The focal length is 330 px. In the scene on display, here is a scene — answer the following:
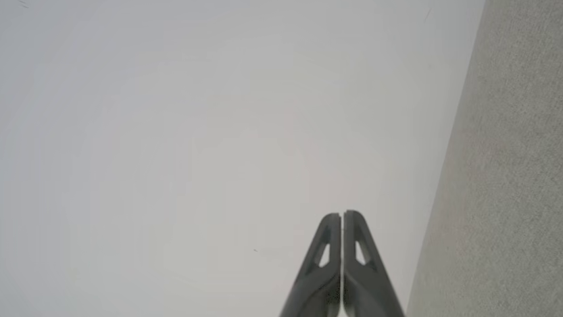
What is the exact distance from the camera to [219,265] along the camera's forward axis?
0.664m

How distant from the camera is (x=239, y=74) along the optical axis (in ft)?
1.680

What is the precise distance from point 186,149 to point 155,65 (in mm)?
134

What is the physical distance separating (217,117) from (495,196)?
0.414 meters

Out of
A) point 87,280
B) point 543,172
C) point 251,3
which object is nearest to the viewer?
point 543,172

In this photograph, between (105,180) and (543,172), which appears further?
(105,180)

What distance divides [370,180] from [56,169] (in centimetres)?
52.4

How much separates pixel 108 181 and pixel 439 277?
1.767 ft

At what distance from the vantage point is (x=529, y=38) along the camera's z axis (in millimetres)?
204

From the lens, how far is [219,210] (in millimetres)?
614

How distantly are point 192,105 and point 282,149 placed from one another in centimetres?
15.3

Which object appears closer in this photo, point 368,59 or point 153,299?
point 368,59

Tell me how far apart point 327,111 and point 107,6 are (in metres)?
0.335

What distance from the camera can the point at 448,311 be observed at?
328mm

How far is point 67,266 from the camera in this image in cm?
69.2

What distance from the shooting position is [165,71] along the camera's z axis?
520 mm

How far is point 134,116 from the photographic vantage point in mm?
553

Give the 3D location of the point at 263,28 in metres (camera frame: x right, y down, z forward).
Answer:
(-0.024, -0.184, 0.485)

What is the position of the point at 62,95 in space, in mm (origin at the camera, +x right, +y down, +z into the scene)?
(-325, -94, 550)

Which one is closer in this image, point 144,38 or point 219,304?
point 144,38

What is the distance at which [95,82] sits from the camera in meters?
0.537

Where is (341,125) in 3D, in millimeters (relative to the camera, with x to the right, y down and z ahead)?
(97, -53, 531)

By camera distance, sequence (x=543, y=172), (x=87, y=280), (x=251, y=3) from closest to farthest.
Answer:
(x=543, y=172)
(x=251, y=3)
(x=87, y=280)
